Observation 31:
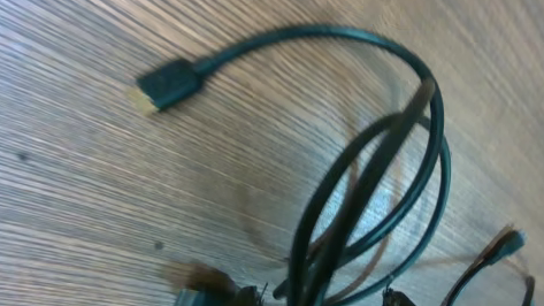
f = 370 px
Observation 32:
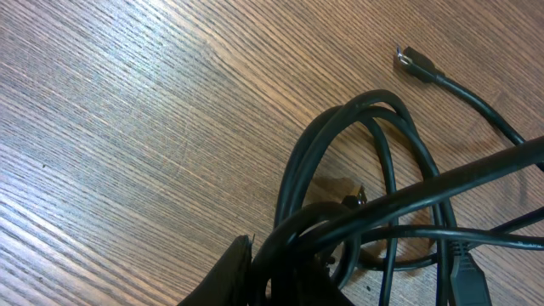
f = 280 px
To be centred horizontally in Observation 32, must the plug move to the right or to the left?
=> left
